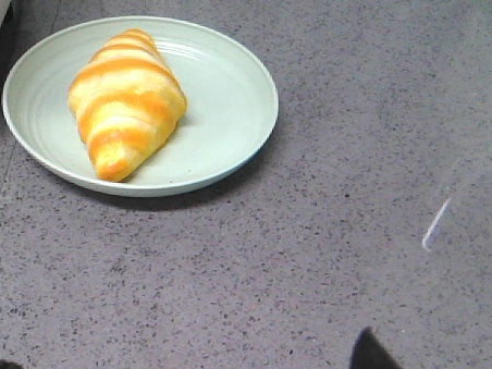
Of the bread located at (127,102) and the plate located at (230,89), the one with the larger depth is the plate.
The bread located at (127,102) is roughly 8 centimetres across.
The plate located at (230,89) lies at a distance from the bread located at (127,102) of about 10 centimetres.
